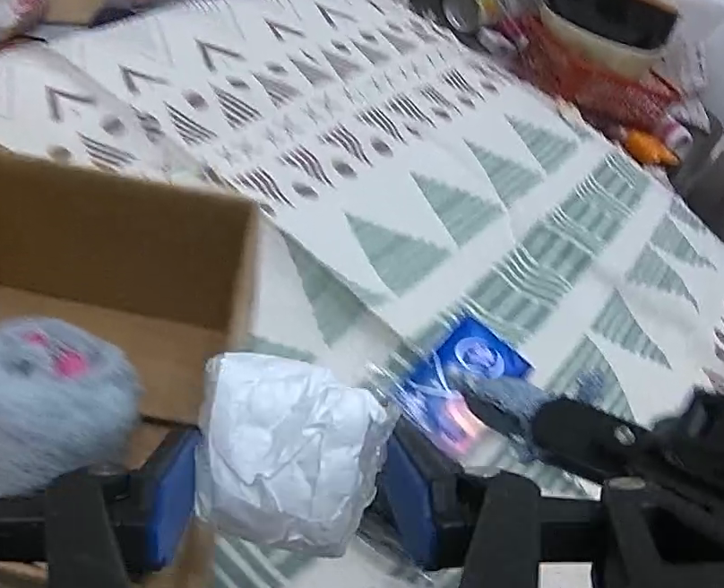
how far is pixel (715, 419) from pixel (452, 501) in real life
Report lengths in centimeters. The distance separating pixel (452, 501) and pixel (715, 419) is roughly 8.2 centimeters.
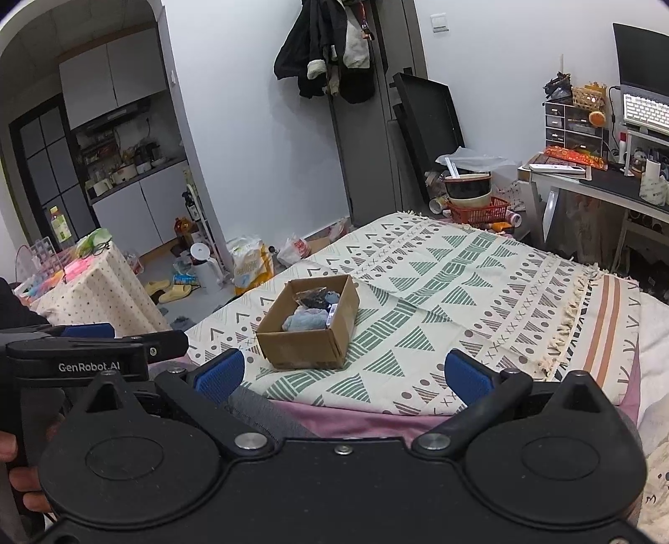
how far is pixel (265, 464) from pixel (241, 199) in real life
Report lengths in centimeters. The distance separating pixel (241, 199) and pixel (265, 464) is roughly 178.2 centimeters.
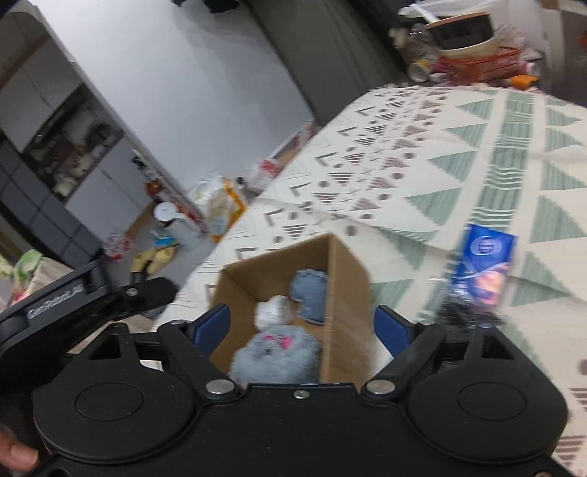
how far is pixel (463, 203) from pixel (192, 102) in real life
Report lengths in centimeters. The distance separating pixel (192, 102) and pixel (463, 203) is roughly 130.3 centimeters.
